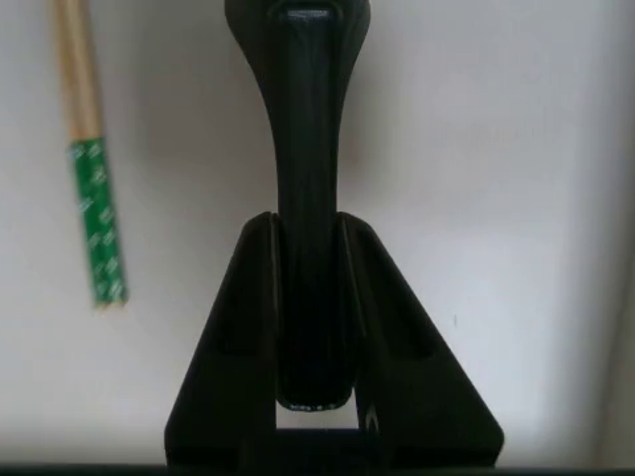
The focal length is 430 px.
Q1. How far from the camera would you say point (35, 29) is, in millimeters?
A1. ~146 millimeters

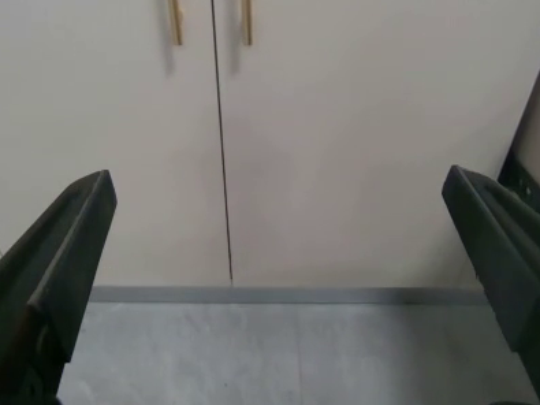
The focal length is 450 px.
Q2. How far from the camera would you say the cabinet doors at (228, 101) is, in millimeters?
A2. ~548 millimeters

